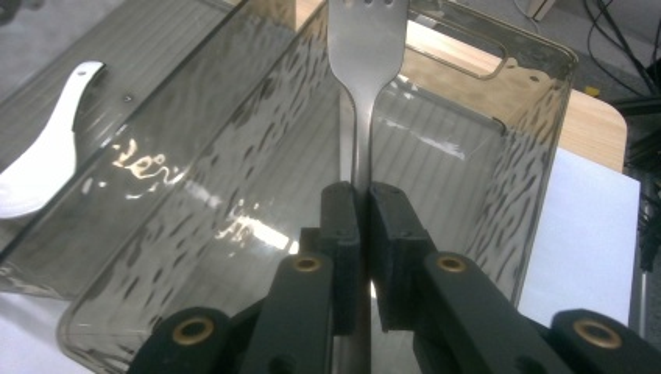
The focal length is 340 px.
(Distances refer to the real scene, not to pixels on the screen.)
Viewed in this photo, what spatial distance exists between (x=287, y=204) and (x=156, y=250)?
9.0cm

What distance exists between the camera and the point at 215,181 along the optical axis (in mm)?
185

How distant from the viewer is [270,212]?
0.23 meters

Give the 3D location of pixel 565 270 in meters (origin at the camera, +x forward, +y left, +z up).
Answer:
(0.229, -0.160, -0.057)

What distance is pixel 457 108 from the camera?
0.906 ft

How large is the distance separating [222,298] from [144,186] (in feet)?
0.26

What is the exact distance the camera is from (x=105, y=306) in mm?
139

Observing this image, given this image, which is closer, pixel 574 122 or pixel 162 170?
pixel 162 170

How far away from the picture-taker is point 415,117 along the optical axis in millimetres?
269

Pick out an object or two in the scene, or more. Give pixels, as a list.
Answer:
- metal fork [359, 117]

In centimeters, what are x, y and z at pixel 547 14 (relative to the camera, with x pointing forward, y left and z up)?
(134.4, -87.2, 69.0)

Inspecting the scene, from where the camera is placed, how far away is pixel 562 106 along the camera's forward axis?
7.45 inches

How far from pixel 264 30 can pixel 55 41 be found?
0.16m

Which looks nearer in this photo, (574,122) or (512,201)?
(512,201)

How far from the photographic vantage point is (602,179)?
0.26 metres

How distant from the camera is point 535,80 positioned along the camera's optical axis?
0.23m

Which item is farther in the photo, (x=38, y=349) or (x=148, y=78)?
(x=148, y=78)

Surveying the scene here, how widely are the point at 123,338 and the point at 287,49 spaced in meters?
0.17
